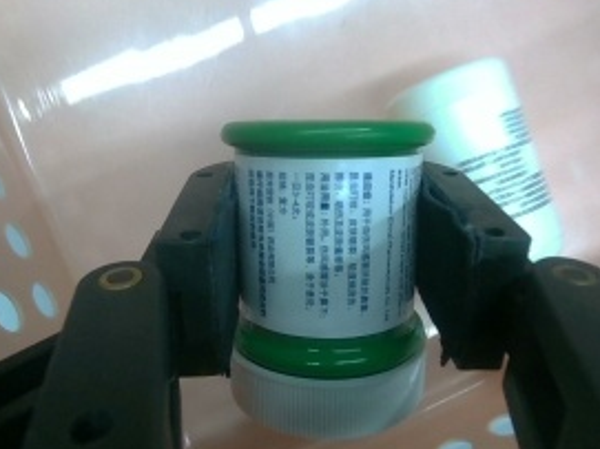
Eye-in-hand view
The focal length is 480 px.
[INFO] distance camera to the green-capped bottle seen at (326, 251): 8.6cm
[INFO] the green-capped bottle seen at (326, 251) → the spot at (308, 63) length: 7.3cm
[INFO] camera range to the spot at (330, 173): 8.3cm
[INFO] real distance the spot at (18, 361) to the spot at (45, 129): 8.4cm
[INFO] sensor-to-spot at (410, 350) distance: 9.0cm
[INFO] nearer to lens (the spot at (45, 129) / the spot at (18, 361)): the spot at (18, 361)
